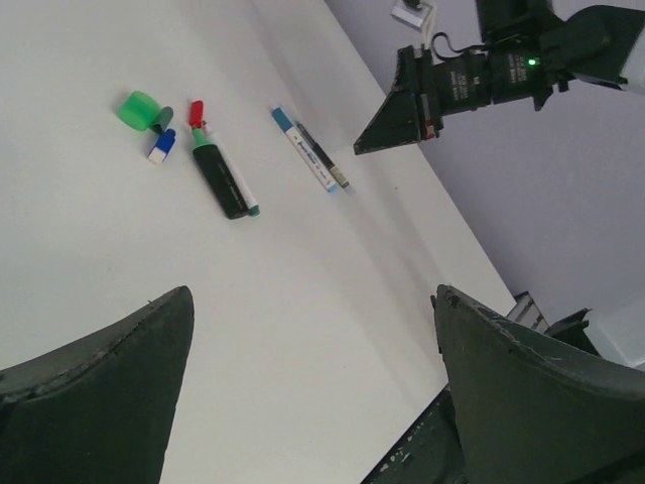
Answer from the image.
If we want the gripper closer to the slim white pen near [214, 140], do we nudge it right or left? left
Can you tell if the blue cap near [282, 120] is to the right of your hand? no
